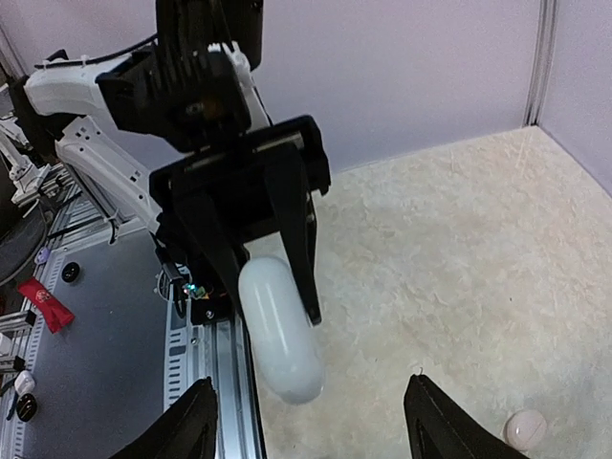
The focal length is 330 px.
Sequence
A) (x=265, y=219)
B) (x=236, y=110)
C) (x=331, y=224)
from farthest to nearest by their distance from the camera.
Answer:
(x=331, y=224)
(x=265, y=219)
(x=236, y=110)

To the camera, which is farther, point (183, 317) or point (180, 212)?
point (183, 317)

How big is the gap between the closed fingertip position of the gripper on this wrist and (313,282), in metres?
0.067

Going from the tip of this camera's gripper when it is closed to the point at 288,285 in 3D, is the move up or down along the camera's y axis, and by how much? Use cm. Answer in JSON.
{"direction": "up", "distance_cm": 2.9}

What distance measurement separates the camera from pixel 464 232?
47.2cm

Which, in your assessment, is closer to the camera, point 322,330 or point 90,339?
point 322,330

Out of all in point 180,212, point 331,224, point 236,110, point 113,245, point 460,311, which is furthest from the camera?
point 113,245

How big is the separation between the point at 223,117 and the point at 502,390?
40.4 cm

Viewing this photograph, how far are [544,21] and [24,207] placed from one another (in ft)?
8.249

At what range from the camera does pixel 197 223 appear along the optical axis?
155mm

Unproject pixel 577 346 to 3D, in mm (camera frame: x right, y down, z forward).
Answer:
(356, 156, 309)

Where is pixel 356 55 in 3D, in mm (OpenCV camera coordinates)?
(84, -298, 507)

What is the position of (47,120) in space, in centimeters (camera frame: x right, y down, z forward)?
(-33.6, -13.9, 31.3)

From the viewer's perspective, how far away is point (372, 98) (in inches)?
22.63

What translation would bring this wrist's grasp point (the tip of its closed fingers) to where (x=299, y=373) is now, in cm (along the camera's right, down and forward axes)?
(-0.4, 0.1, 1.9)

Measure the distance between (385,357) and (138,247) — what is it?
50.9 centimetres

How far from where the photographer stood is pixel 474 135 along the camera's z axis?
2.224 feet

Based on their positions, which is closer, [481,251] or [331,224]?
[481,251]

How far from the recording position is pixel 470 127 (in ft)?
2.158

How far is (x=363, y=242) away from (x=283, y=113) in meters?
0.272

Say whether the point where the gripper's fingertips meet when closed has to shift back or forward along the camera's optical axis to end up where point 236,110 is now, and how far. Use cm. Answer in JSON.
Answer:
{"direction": "forward", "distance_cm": 2.4}

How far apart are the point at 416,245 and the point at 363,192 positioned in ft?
0.478

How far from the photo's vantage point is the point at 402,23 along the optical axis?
0.472 m

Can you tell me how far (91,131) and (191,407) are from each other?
42.6 cm

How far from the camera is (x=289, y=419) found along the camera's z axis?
346mm

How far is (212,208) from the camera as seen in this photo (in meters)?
0.156

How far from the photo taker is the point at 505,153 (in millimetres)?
571
